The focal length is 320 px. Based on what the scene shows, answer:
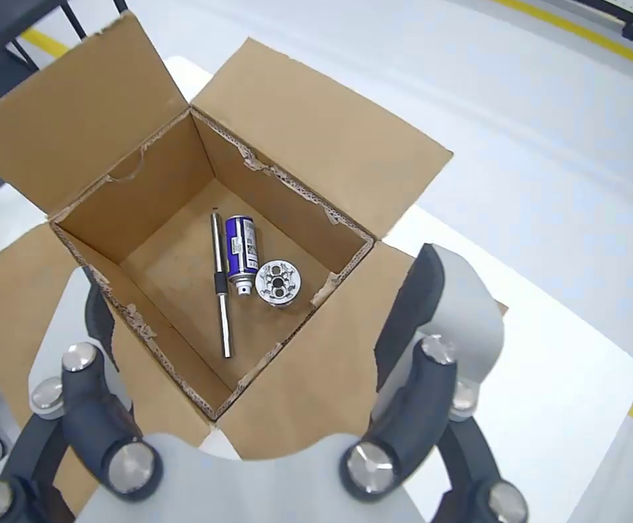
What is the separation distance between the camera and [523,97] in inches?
58.25

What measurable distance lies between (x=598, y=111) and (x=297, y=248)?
1736 millimetres

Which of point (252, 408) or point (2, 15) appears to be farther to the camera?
point (2, 15)

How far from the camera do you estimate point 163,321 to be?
404mm

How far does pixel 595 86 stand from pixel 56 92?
6.901ft

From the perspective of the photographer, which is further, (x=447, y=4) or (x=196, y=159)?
(x=447, y=4)

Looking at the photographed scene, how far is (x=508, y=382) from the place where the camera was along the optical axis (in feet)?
1.480

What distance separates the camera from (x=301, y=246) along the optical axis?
488mm

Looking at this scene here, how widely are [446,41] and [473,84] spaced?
312 millimetres

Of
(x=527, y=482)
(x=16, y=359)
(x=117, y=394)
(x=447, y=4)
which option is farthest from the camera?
(x=447, y=4)

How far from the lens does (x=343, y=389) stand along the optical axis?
27.6cm

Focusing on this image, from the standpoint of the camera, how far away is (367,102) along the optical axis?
37.1 cm

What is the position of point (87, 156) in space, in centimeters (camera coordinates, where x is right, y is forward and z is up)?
(-26.7, 32.8, 11.8)

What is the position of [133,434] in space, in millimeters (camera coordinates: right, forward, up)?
(-38, 64, -36)

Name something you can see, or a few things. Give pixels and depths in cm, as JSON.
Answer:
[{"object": "can", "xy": [241, 244], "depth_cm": 44.0}, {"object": "rod", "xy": [221, 290], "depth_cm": 44.4}]

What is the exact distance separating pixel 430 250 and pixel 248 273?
1.170ft

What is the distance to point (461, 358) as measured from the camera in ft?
0.282

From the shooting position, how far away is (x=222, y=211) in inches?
19.88
